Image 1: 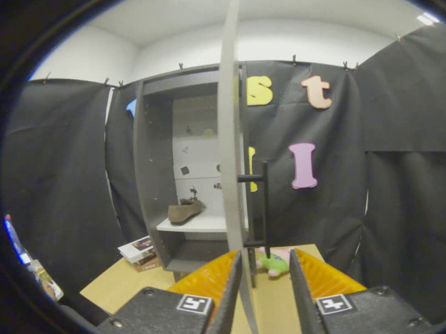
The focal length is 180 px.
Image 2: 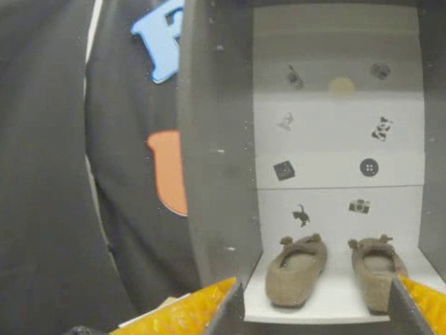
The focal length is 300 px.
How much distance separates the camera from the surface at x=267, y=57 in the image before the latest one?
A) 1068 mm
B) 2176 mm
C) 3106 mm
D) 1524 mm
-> A
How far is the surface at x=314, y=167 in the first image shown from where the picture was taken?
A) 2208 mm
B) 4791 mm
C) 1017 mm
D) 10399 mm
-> C
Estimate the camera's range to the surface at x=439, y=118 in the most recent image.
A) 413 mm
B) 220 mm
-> A
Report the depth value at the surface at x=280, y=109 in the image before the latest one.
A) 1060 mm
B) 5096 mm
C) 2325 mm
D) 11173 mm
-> A
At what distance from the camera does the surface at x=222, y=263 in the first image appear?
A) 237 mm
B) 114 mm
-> B
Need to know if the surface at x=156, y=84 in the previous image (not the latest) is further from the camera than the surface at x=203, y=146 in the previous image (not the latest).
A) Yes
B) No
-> B
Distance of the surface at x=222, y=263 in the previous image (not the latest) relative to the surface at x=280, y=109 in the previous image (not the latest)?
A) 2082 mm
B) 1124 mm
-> B
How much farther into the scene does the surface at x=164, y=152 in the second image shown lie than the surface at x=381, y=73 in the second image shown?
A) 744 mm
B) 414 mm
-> B
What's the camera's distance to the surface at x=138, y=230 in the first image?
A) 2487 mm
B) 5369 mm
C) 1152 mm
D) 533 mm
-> C
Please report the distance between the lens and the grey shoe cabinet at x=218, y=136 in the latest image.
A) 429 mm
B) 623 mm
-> A
